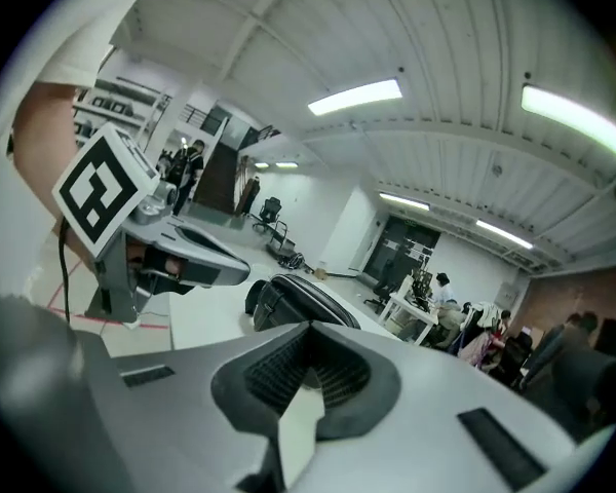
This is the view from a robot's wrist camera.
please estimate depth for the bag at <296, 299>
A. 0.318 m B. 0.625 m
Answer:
A
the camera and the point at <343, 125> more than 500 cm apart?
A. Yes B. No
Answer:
B
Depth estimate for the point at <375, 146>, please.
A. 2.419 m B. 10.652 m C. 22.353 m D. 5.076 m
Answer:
A
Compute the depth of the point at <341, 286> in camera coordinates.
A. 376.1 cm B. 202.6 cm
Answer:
A
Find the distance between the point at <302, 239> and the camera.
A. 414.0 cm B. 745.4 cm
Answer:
A
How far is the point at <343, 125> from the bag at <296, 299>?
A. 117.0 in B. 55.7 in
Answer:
A
